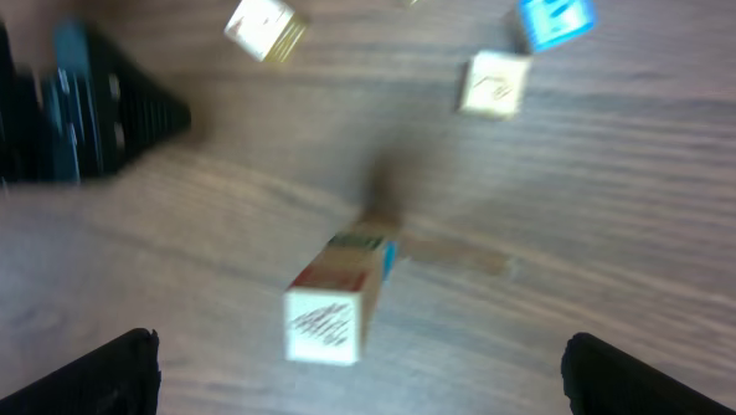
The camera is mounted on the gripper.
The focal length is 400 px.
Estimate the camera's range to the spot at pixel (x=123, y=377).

Roughly 82 millimeters

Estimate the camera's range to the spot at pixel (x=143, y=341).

Roughly 90 millimeters

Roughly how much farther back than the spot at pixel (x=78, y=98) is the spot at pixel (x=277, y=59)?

Roughly 84 millimeters

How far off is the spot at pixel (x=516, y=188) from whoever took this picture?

Roughly 256 millimeters

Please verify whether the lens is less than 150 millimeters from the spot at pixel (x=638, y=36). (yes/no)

No

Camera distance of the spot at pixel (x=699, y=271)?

Roughly 246 millimeters

